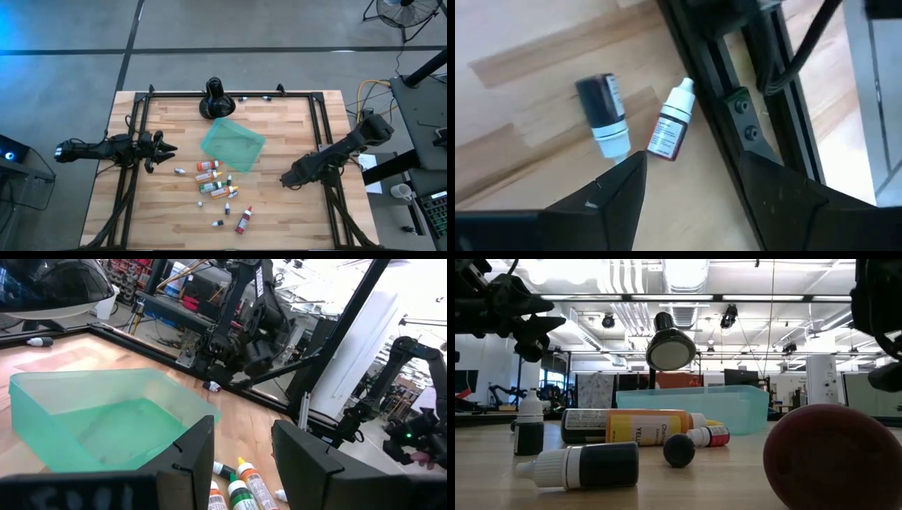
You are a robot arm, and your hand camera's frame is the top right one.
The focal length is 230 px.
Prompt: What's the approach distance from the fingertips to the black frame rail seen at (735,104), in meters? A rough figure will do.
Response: About 0.04 meters along the axis.

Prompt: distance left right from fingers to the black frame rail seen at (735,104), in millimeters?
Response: Roughly 24 millimeters right.

